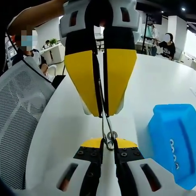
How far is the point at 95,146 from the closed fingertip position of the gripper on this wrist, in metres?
0.049

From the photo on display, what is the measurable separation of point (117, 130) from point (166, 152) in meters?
0.101

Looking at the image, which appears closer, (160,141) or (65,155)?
(160,141)

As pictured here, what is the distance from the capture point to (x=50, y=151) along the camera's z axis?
12.8 centimetres

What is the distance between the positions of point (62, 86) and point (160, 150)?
12.52 inches

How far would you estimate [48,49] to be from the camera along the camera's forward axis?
224.4 cm

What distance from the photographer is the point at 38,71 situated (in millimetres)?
215

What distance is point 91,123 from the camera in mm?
172

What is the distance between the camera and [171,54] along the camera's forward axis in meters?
1.192

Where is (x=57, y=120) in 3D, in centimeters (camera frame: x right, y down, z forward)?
(-9.8, 5.1, 18.4)

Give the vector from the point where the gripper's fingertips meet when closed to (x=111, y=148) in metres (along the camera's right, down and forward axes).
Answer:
(0.000, 0.022, 0.007)

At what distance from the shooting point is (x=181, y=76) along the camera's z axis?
0.305 meters

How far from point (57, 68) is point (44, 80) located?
2.666 m

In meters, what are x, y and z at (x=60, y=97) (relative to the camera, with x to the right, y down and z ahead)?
(-0.112, -0.002, 0.242)

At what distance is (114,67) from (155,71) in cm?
39.9

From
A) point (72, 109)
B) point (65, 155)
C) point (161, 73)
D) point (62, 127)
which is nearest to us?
point (65, 155)

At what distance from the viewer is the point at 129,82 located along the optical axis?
27.0 centimetres

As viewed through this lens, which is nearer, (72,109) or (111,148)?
(111,148)

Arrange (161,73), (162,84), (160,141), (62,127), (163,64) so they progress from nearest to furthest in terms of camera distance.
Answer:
1. (160,141)
2. (62,127)
3. (162,84)
4. (161,73)
5. (163,64)

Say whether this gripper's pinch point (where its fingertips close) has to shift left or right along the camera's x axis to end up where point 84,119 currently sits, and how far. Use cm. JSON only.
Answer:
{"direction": "left", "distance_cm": 5.2}

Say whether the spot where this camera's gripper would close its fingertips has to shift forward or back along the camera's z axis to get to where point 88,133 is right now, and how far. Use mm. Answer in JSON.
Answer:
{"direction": "forward", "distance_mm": 34}

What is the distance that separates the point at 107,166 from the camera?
10.6cm

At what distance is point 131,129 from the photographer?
0.495 ft

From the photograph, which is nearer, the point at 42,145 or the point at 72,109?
the point at 42,145

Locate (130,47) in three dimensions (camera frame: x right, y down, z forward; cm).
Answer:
(2.1, -3.5, 4.9)

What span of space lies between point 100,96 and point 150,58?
2.065 ft

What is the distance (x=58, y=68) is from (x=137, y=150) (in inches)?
112.83
